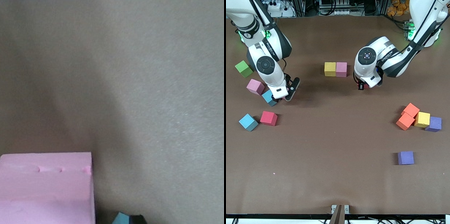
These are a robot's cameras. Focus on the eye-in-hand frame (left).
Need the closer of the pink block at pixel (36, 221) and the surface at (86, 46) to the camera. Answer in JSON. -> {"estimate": "pink block at pixel (36, 221)"}
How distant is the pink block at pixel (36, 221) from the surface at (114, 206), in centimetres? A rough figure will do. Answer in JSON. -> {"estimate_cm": 8}
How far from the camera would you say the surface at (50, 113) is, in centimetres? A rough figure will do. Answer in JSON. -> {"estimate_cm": 18}
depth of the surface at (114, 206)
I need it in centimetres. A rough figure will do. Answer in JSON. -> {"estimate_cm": 20}
